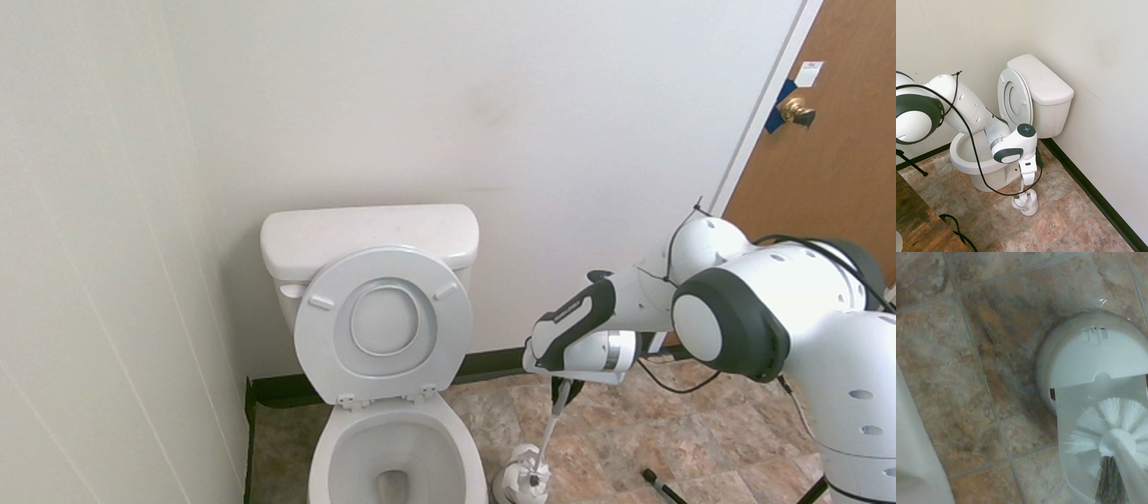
the spot at pixel 976,451 depth from viewpoint (cm): 59.0
depth to the spot at pixel 1099,304 (cm): 56.7
range to the spot at pixel 992,476 (cm): 59.0
Euclidean distance the spot at pixel 923,263 to the spot at pixel 902,375 (cm): 12.8
the spot at pixel 992,476–the spot at pixel 952,360 distance (cm): 14.0
